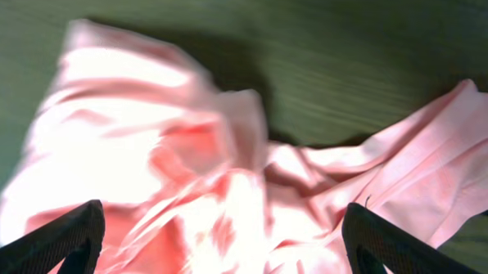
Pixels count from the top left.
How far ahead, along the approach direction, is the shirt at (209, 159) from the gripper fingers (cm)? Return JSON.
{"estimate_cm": 7.5}
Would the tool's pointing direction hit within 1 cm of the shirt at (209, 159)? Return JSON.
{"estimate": false}
